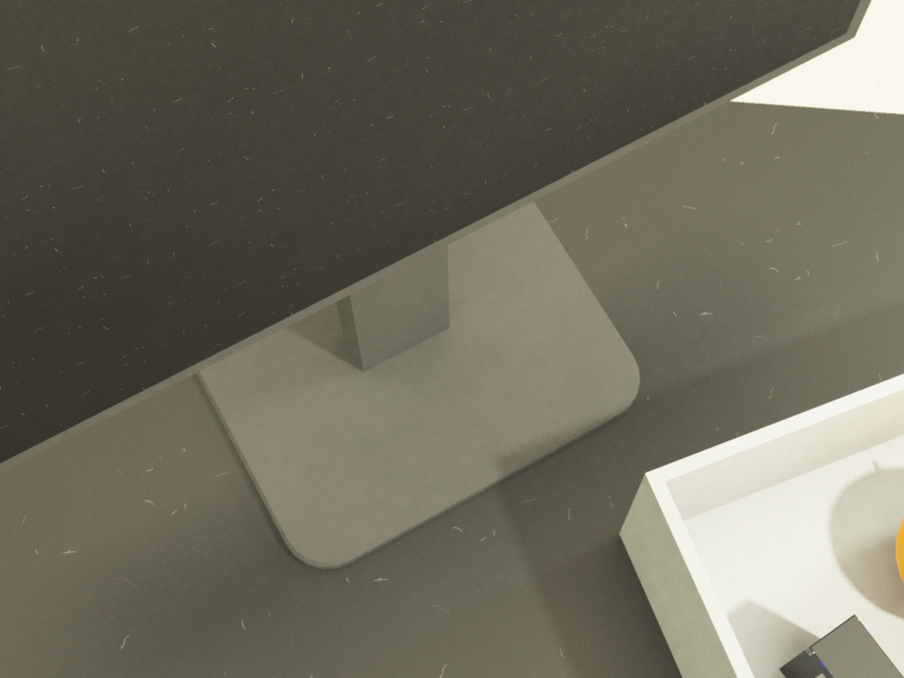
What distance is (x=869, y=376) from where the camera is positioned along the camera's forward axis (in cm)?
82.1

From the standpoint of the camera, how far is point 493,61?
559mm

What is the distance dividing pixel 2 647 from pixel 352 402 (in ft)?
0.74

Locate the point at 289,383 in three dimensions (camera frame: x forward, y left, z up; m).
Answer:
(0.811, 0.091, -0.025)

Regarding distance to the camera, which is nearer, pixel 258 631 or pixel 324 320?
pixel 258 631

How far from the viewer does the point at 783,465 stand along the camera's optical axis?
2.468 feet

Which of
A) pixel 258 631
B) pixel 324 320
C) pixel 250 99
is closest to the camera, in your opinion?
pixel 250 99

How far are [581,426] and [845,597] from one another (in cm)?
16.8

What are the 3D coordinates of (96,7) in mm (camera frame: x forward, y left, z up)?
(412, 101, 95)

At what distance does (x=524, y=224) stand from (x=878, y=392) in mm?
242

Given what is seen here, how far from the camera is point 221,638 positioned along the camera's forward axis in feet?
2.53

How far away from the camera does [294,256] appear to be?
617mm

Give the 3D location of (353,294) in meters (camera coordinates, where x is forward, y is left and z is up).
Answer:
(0.711, 0.048, 0.022)

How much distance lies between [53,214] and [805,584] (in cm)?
46.4

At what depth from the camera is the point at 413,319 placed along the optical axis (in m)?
0.78

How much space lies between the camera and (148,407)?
817 millimetres

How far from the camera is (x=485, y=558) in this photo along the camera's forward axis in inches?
30.89

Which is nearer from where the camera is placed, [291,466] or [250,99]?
[250,99]

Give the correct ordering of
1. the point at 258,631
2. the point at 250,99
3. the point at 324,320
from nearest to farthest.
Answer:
the point at 250,99, the point at 258,631, the point at 324,320

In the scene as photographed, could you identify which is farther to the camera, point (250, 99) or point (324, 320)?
point (324, 320)

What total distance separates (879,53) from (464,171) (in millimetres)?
1235

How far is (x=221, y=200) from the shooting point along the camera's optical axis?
21.41 inches

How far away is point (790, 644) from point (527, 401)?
0.19 metres
